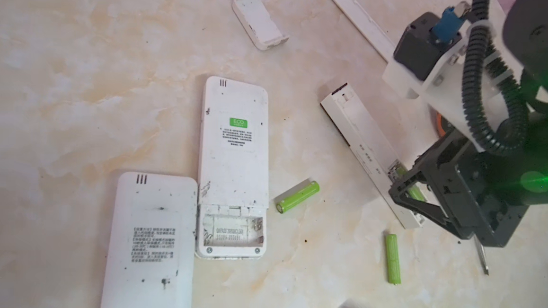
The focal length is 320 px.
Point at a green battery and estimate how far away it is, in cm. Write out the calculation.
Pixel: (311, 189)
Edges: (276, 209), (318, 184)
Size in pixels = sqrt((318 - 276)^2 + (209 - 184)^2) = 49 px
Real size: about 4.5 cm
Depth = focal length * real size / size in pixels = 320 * 4.5 / 49 = 29.4 cm
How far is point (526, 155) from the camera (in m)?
0.19
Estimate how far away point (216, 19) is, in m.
0.30
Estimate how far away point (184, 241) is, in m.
0.22
